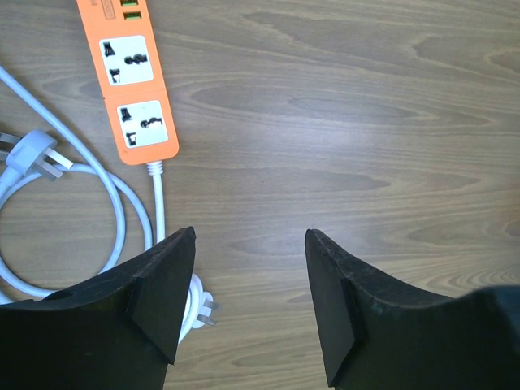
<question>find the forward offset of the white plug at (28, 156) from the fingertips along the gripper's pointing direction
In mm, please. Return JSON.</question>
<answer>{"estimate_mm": 93}</answer>
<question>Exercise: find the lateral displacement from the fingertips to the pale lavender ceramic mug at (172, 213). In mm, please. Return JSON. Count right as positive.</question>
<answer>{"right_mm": null}</answer>
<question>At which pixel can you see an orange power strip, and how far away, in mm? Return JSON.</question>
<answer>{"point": [134, 81], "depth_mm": 248}</answer>
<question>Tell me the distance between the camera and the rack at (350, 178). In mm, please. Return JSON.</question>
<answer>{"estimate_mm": null}</answer>
